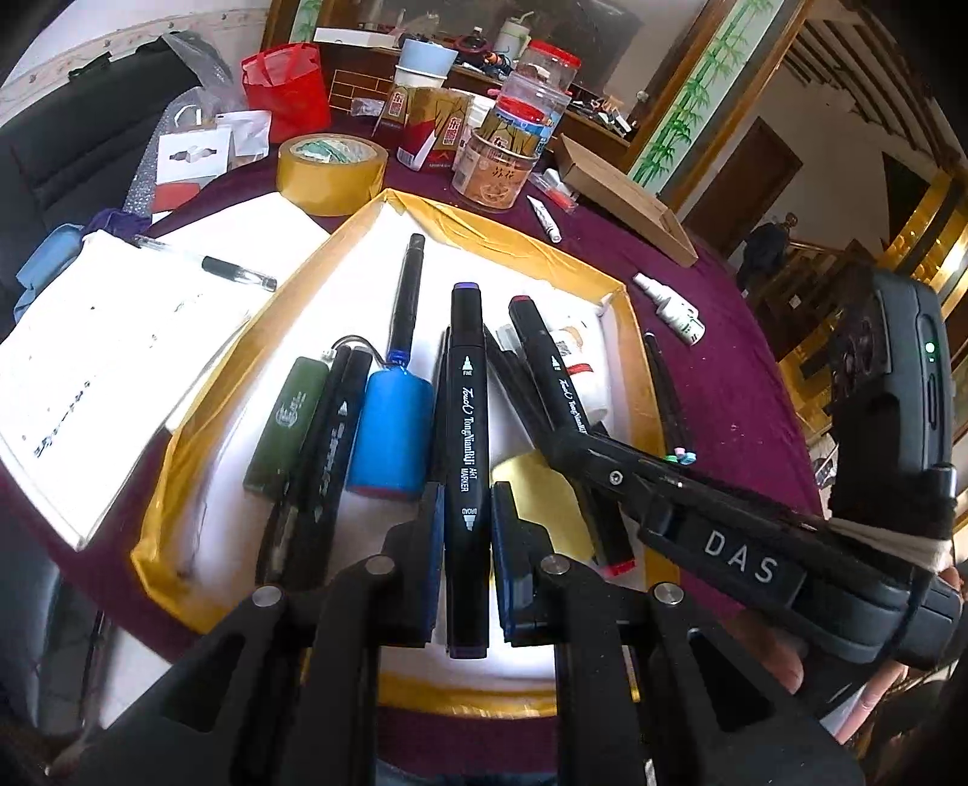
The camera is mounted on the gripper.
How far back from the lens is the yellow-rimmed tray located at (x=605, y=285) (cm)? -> 30.8 centimeters.
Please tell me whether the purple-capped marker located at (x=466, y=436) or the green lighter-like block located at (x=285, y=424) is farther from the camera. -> The green lighter-like block.
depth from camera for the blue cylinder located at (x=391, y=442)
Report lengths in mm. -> 170 millimeters.
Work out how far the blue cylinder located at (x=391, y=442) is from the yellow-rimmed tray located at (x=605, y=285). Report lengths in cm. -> 24.4 centimeters.
